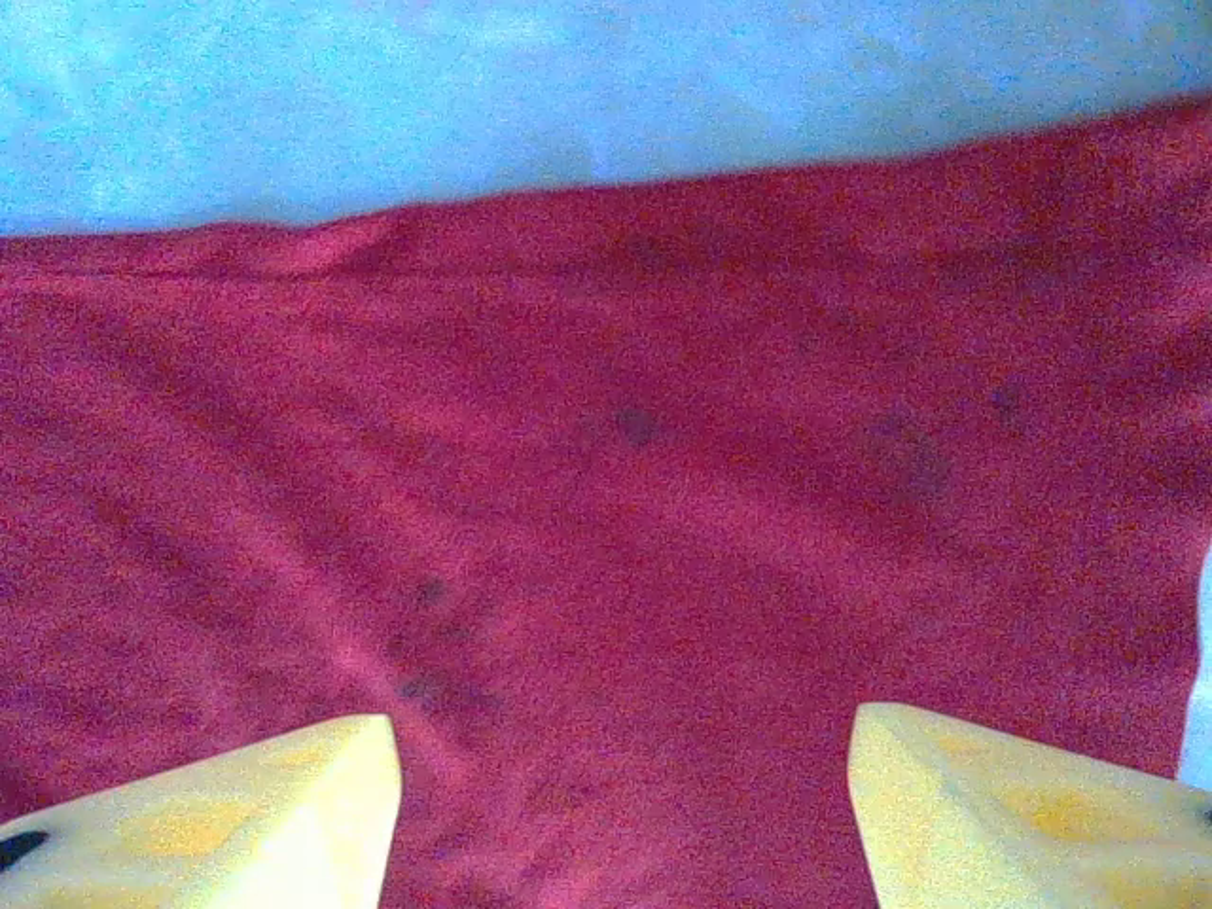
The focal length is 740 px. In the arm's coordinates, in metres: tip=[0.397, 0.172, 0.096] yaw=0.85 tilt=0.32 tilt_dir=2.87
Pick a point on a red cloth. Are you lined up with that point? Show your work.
Red cloth: at (599, 483)
Where the gripper would land: (671, 562)
Gap right in the image ~ -0.016 m
Gap up in the image ~ 0.018 m
Image right, in the arm's axes = (cos(yaw), sin(yaw)) = (cos(0.85), sin(0.85)) = (0.660, 0.751)
Image up, in the arm's axes = (-sin(yaw), cos(yaw)) = (-0.751, 0.660)
Move = gap right * image right + gap up * image up = -0.016 * (0.660, 0.751) + 0.018 * (-0.751, 0.660) = (-0.024, 0.000) m
Target = tip + move = (0.397, 0.172) + (-0.024, 0.000) = (0.373, 0.172) m
Length of the move = sqrt((-0.024)**2 + 0.000**2) = 0.024 m
Lined up (within 0.02 m)? 0.024 >= 0.02, so no
